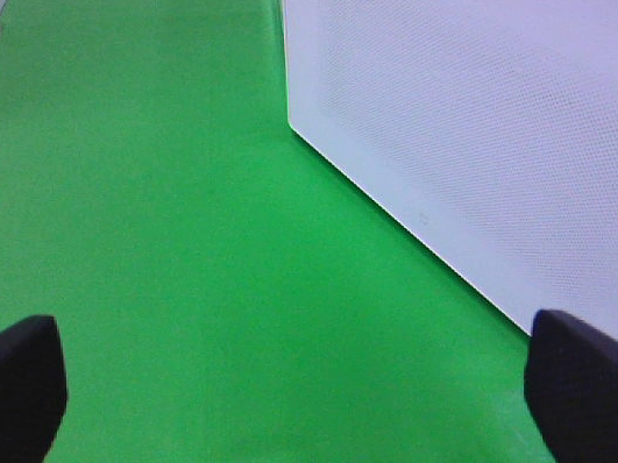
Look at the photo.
<question>Give the pixel coordinates of the white panel.</question>
<answer>(487, 126)</answer>
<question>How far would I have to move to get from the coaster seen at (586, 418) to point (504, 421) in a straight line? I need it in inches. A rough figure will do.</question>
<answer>I can't spot any coaster.</answer>
<question>Distance of point (26, 393) from the lens? I need it in inches. A rough figure will do.</question>
<answer>4 inches.</answer>
<question>Where along the depth axis is point (548, 408), counting from the camera? I need it in inches. A rough figure will do.</question>
<answer>5 inches.</answer>
